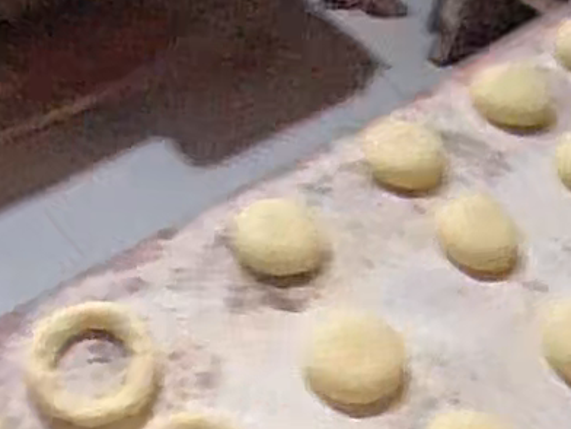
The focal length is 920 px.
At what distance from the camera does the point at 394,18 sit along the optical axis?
228.4 cm

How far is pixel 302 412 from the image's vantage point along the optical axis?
0.417 meters

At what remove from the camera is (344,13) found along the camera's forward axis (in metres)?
2.338

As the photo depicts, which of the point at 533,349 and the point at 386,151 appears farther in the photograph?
the point at 386,151

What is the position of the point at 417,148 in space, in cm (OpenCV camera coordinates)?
(7.2, -3.6, 52.4)

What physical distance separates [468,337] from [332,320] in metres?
0.068

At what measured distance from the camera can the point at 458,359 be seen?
44.8 centimetres

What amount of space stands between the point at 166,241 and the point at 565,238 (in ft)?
0.703

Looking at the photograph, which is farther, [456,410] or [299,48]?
[299,48]

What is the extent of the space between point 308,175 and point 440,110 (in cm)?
9.7

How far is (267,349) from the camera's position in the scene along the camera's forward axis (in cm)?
43.7

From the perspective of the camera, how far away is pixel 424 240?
489 millimetres

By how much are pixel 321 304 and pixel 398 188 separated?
0.092 m

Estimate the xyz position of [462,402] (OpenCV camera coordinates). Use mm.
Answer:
(82, 87, 435)

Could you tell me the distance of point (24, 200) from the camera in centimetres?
164.5

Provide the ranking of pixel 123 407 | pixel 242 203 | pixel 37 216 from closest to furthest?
pixel 123 407, pixel 242 203, pixel 37 216

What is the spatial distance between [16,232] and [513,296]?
4.320ft

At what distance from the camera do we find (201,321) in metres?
0.442

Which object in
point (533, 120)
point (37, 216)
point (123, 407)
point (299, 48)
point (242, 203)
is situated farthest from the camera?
point (299, 48)

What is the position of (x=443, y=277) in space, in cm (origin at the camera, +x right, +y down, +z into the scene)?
(8.0, 3.2, 47.7)

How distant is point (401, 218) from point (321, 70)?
76.20 inches

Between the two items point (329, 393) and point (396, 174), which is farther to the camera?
point (396, 174)

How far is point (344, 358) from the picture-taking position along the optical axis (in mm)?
435
